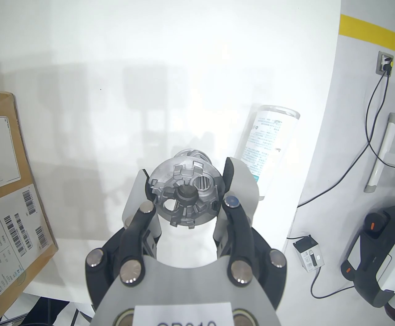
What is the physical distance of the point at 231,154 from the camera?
7.15 inches

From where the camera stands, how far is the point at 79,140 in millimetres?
171

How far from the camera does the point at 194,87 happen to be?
157 mm

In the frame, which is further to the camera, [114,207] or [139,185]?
[114,207]

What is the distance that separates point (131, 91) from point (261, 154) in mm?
151

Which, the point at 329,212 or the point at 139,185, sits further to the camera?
the point at 329,212

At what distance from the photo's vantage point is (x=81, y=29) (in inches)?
5.28

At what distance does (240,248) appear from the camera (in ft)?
0.208

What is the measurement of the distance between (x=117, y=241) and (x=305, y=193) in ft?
3.463

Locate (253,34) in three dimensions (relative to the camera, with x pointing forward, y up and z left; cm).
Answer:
(14.2, 13.4, -6.0)

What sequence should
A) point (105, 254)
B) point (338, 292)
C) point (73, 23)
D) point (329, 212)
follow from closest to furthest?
point (105, 254) < point (73, 23) < point (329, 212) < point (338, 292)

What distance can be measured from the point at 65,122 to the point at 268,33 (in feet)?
0.791

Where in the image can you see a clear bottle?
(267,136)

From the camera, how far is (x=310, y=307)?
4.017ft

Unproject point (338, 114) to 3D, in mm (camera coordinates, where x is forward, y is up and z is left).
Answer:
(733, 271, -759)

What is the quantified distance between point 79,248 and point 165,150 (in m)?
0.208

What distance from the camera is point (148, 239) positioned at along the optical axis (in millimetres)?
77

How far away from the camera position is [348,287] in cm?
117.1

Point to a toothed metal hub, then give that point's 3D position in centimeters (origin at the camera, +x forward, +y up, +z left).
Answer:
(185, 197), at (10.7, -2.4, 0.7)
